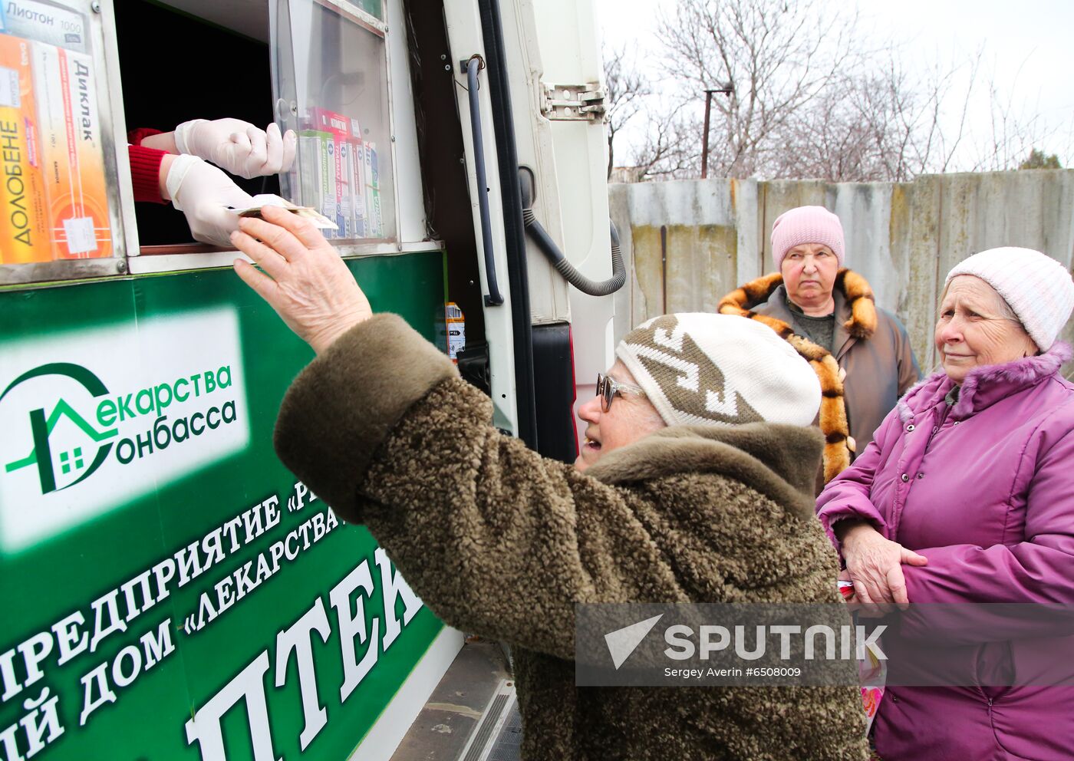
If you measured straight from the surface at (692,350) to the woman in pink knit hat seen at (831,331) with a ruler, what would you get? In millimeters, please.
The distance is about 1333mm.
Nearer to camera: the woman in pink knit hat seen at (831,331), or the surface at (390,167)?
The surface at (390,167), by the look of it.
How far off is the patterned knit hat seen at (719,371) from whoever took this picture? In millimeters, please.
Depth: 1077mm.
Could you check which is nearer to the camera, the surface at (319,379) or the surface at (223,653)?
Looks like the surface at (319,379).
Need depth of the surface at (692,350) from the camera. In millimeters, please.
I'd say 1090mm.
